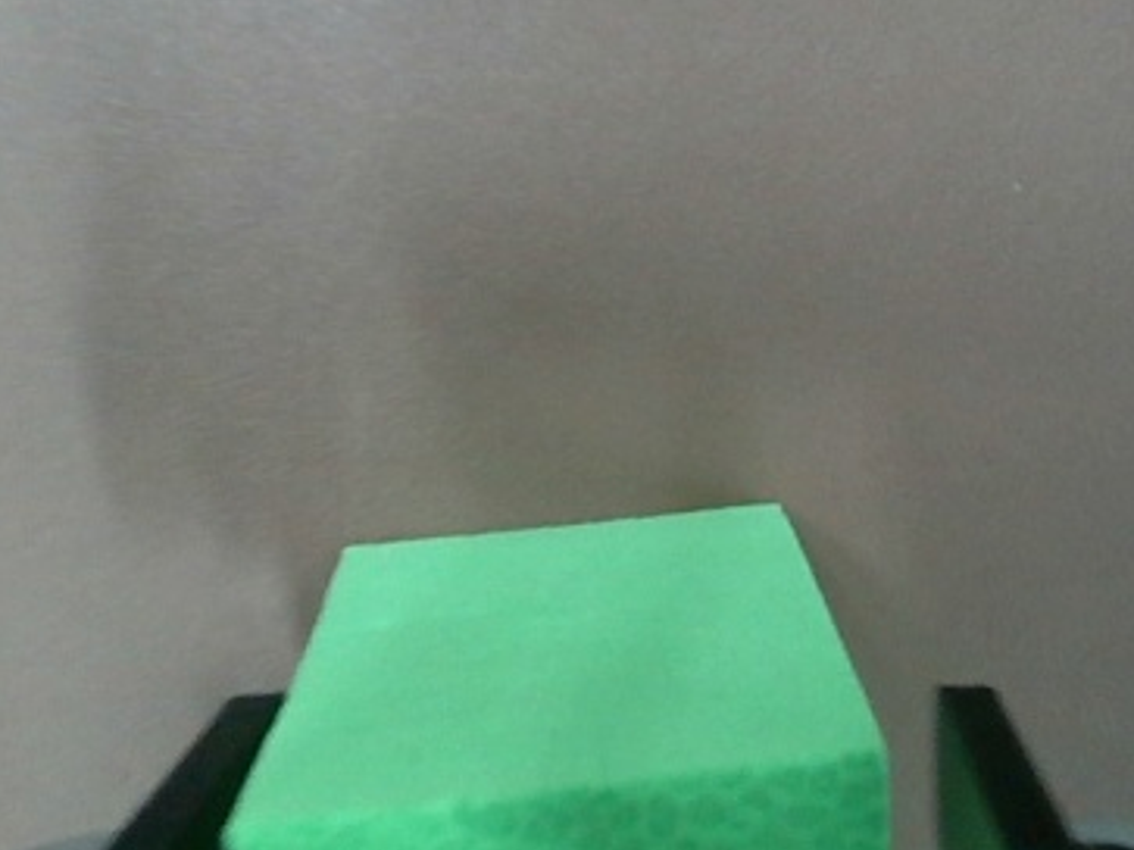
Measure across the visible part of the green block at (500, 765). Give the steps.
Actual size ~ 5.7 cm
Endpoints: (257, 765), (882, 765)
Apparent size = 882 - 257 = 625 px
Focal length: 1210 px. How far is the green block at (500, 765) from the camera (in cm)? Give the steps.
Depth = focal length * actual size / apparent size = 1210 * 5.7 / 625 = 11.0 cm
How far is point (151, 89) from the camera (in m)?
0.15
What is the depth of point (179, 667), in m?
0.16
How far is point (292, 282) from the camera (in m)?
0.16
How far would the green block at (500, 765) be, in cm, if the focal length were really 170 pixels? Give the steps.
Depth = focal length * actual size / apparent size = 170 * 5.7 / 625 = 1.6 cm
